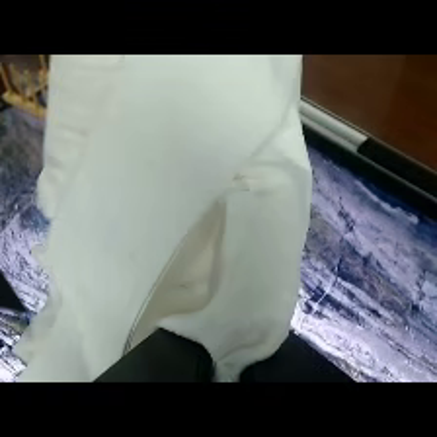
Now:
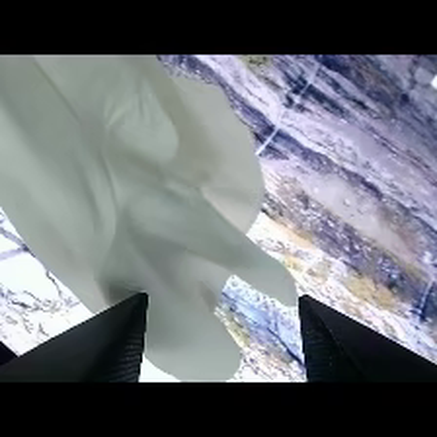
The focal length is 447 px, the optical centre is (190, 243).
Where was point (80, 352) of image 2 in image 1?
on the gripper
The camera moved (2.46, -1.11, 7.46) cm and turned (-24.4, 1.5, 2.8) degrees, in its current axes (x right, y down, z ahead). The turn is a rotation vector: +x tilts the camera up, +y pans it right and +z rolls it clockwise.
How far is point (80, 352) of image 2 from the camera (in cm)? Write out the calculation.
Match in image 1: it moves with the camera, so can't triangulate
Depth: about 11.9 cm
